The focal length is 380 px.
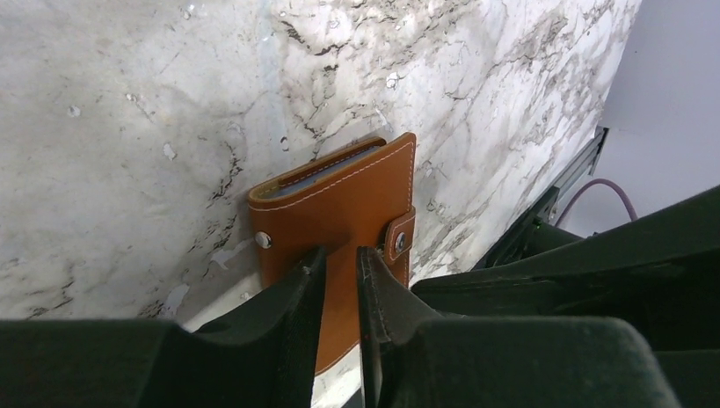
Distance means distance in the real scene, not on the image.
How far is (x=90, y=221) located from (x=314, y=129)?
77 mm

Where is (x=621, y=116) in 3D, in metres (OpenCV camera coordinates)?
(0.422, -0.141, 0.610)

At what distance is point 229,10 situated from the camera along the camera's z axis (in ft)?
0.334

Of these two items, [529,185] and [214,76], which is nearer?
[214,76]

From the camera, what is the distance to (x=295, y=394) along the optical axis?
0.084 m

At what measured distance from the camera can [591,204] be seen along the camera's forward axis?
2.329ft

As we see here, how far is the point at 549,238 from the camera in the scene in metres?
0.441

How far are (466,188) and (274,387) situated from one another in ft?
0.789

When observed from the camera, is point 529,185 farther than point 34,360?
Yes

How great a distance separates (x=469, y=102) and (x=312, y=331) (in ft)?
0.568

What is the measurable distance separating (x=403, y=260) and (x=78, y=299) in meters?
0.135

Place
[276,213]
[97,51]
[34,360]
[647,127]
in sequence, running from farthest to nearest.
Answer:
[647,127] → [276,213] → [97,51] → [34,360]

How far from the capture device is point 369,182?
0.497ft

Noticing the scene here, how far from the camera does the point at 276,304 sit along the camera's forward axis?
87 millimetres

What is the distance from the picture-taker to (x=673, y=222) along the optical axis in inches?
5.07

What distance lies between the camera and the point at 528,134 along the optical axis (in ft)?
1.132

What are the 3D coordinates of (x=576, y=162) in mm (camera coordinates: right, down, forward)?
(331, -64, 581)

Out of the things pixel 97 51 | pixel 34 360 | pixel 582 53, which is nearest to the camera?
pixel 34 360

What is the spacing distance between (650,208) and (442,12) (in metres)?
0.661

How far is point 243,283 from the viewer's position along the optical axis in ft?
0.474

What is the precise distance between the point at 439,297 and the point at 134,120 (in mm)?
129

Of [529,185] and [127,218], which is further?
[529,185]

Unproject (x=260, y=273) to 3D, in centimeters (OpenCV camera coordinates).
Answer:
(-3.9, 2.8, 15.0)
